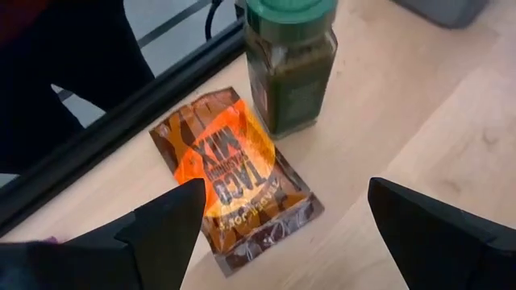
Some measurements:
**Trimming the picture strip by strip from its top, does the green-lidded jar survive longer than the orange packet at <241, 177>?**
No.

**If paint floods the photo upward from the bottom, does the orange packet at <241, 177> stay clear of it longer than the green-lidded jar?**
No.

